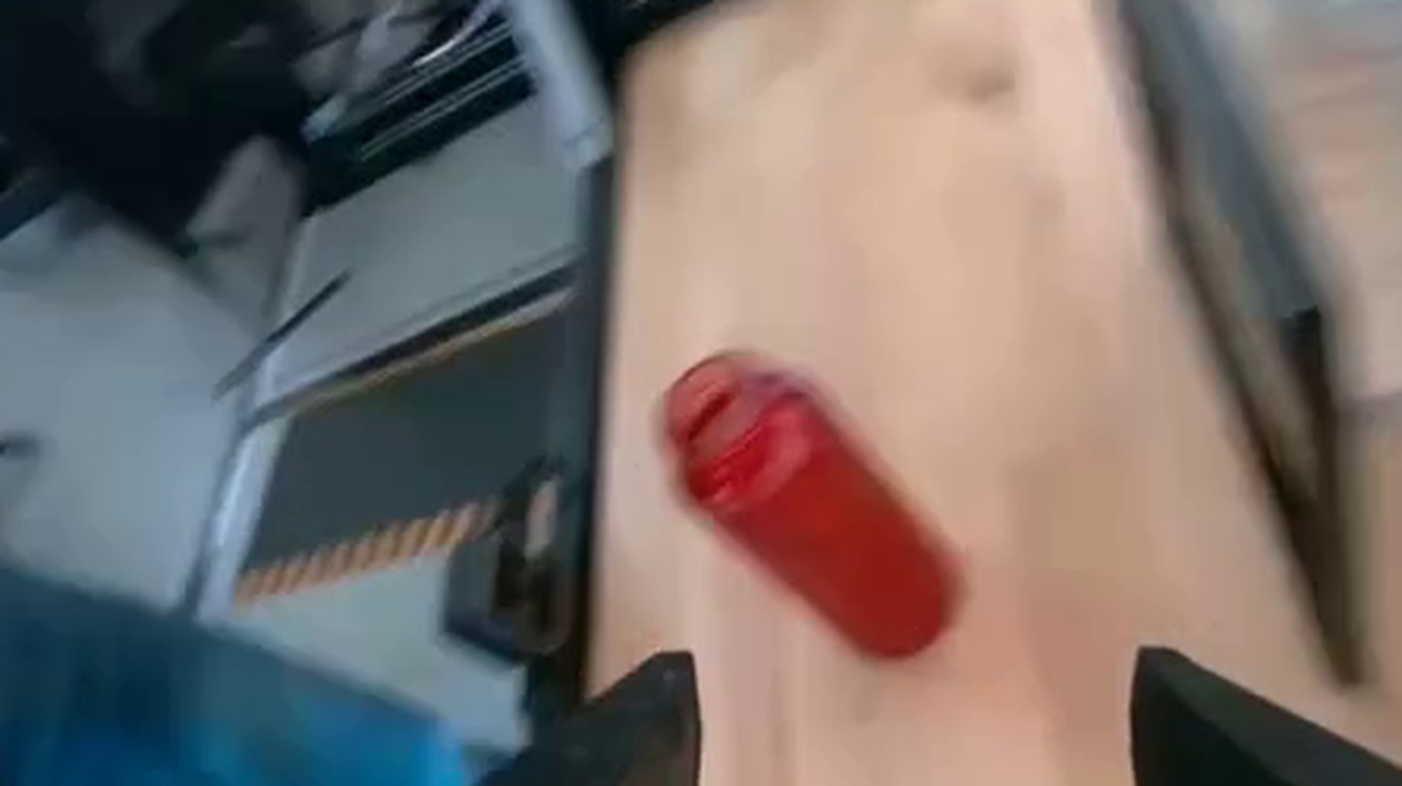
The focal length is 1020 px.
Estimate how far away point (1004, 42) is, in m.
0.51
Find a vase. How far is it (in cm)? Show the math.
Location: (812, 548)
Edges: (756, 560), (863, 454)
Span in pixels = √((863 - 756)² + (560 - 454)²) = 151 px
True span ≈ 4.7 cm
Depth = focal length × true span / span in pixels = 1020 × 4.7 / 151 = 31.7 cm
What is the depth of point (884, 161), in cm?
50.6
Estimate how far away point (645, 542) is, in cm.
46.1
